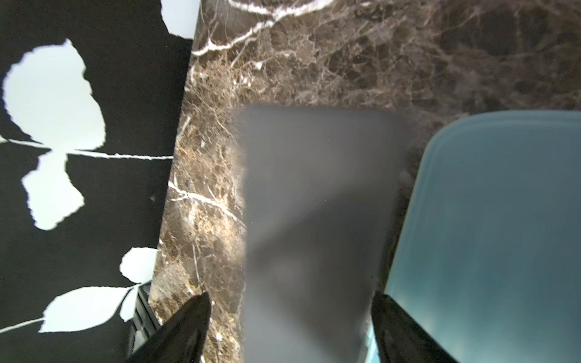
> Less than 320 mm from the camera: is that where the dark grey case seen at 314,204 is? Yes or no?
yes
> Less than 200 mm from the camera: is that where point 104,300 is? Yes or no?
no
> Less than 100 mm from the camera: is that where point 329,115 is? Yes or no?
no
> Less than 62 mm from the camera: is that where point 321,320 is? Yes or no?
no
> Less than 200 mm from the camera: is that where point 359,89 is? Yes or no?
yes
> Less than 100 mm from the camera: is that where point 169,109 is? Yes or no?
no
